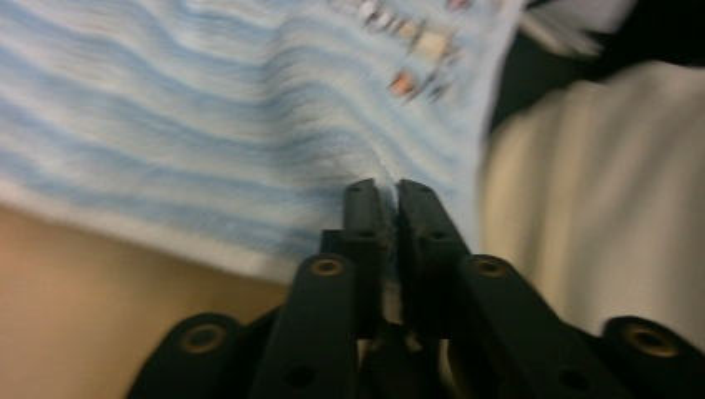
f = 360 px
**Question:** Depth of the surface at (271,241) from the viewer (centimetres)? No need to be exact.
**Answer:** 13 centimetres, roughly.

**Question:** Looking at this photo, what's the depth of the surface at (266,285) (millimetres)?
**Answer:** That's 133 millimetres.

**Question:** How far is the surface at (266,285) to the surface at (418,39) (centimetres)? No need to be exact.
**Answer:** Just about 14 centimetres.

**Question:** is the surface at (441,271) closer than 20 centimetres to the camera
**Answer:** yes

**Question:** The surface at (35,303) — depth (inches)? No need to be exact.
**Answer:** Roughly 5 inches.

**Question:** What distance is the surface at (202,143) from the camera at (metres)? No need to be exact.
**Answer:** Roughly 0.14 metres.

